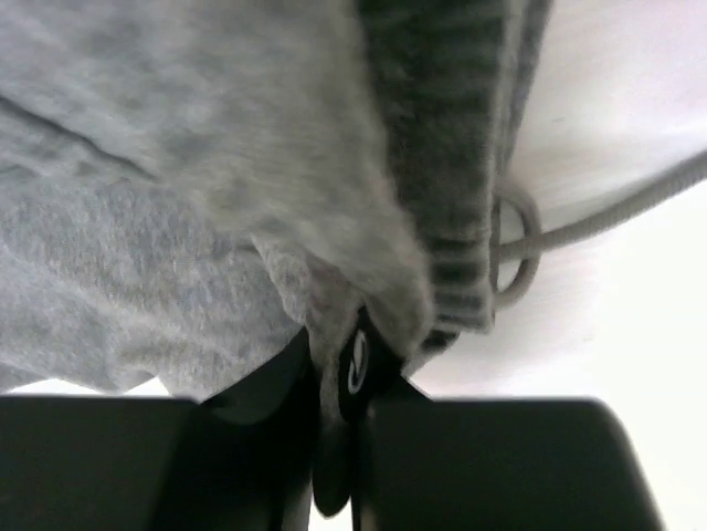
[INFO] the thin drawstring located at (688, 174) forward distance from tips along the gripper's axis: 0.4 inches
